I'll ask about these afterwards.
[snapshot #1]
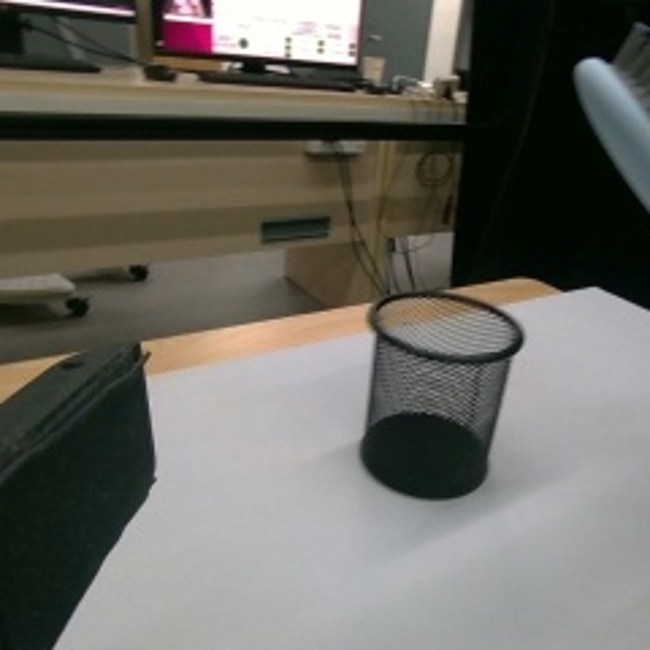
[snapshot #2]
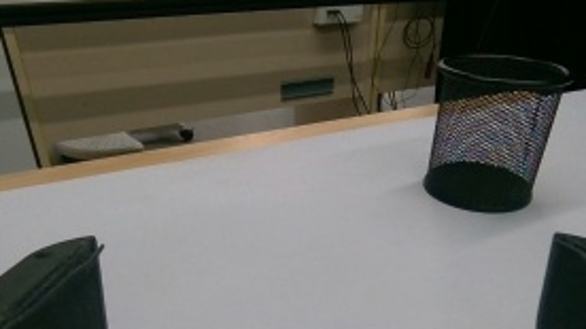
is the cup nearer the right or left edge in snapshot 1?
Right.
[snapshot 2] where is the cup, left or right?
Right.
